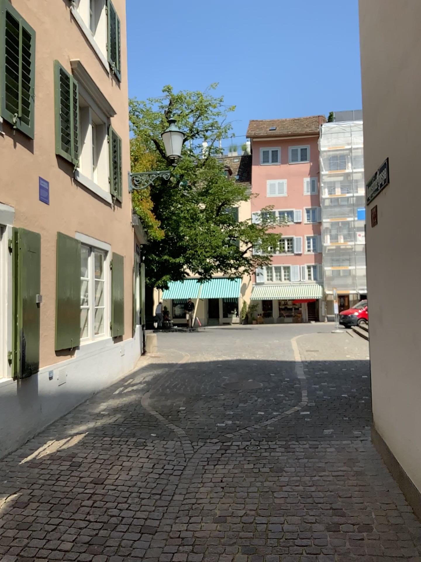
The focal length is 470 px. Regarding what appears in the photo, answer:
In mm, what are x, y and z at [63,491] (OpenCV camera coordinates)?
(-1167, 1676, 3715)

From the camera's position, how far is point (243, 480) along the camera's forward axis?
12.6ft

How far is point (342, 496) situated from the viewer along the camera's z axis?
347 centimetres

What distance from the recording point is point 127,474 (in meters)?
4.05

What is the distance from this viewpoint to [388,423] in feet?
12.5

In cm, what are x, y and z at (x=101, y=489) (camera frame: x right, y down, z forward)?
(-88, 168, 376)

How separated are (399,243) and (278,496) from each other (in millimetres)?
2146

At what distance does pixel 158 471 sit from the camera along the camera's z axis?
4.10 meters

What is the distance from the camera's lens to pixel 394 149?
3486 millimetres

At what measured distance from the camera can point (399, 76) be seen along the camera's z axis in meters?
3.29

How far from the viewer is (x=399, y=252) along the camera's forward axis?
12.1 feet

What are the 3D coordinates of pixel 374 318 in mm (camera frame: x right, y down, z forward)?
(1403, 334, 4035)

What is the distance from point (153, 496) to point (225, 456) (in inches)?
37.6

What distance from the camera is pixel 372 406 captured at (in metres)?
4.13

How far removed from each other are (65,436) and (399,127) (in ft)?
14.0
